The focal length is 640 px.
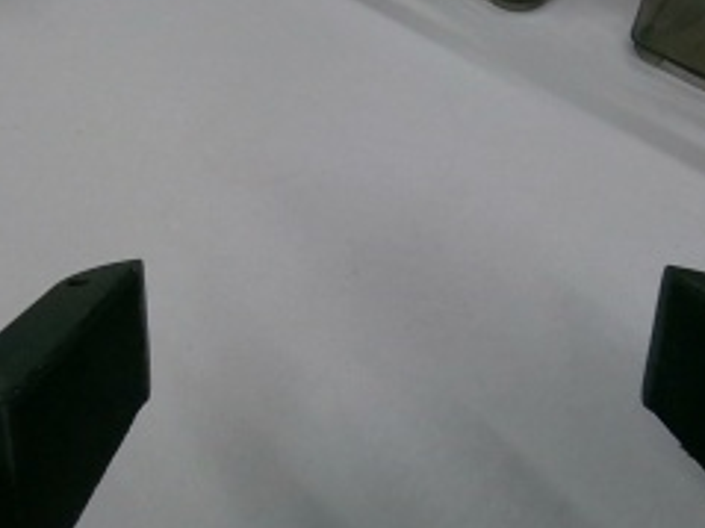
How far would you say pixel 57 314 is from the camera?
0.254 ft

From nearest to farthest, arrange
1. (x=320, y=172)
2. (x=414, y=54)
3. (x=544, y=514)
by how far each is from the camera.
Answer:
(x=544, y=514) → (x=320, y=172) → (x=414, y=54)

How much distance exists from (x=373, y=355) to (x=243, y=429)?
0.032 metres

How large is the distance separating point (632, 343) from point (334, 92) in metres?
0.111

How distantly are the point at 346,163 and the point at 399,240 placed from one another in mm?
31

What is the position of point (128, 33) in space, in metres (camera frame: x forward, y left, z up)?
(0.225, 0.080, 0.083)

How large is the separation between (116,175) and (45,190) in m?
0.020

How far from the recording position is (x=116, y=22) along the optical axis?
0.230 meters

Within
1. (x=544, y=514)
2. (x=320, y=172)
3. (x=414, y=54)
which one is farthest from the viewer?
(x=414, y=54)

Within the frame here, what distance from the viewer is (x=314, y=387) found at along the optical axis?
13.7 cm

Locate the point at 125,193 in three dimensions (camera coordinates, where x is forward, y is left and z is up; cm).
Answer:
(17.6, 6.3, 2.0)

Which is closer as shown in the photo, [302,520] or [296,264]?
[302,520]

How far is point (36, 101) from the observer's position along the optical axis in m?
0.205

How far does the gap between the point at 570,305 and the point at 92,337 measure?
0.345 ft

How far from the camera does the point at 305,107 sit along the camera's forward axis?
7.59 inches

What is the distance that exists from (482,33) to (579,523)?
0.152m

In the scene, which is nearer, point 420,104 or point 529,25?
point 420,104

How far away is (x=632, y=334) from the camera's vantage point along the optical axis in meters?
0.140

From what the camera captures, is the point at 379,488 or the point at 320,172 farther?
the point at 320,172

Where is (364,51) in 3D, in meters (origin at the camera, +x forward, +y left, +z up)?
(0.208, -0.004, 0.069)

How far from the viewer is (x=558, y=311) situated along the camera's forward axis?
0.474ft

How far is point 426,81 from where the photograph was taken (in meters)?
0.196

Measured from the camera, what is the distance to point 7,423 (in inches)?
2.40
